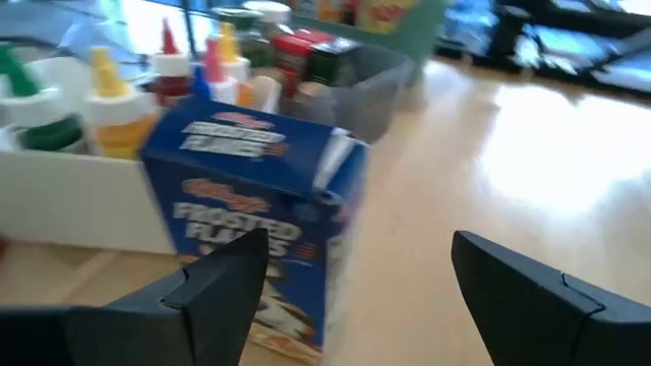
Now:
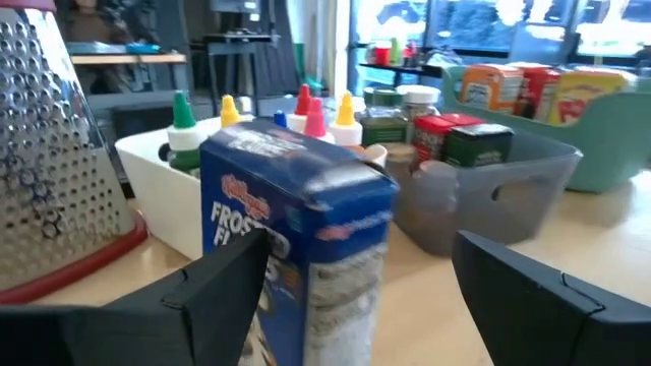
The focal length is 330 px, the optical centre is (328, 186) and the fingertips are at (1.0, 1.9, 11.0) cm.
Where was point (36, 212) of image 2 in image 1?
out of view
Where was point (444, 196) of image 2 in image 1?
[323, 113]
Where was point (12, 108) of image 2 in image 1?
out of view
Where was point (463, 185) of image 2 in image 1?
[339, 101]
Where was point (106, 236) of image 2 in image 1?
out of view
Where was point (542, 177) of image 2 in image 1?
[394, 85]
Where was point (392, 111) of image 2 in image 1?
[250, 34]
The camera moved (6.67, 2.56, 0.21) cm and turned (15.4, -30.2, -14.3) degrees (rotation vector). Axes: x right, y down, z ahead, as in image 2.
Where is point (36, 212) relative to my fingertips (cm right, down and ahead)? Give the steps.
Same point in image 1: out of view, so can't triangulate
Depth ≈ 22.2 cm
Right of the camera ≈ -19.9 cm
Down from the camera ≈ 1.8 cm
Offset = (right, down, depth) - fingertips = (-19.9, 1.8, 22.2) - (1.0, 1.9, 11.0) = (-20.9, -0.1, 11.2) cm
Would closing now pinch that exact spot? no
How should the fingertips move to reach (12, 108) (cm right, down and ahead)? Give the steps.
Same point in image 1: out of view, so can't triangulate
Depth ≈ 20.5 cm
Right of the camera ≈ -19.8 cm
Down from the camera ≈ -4.9 cm
Offset = (right, down, depth) - fingertips = (-19.8, -4.9, 20.5) - (1.0, 1.9, 11.0) = (-20.8, -6.8, 9.5) cm
Would closing now pinch that exact spot? no
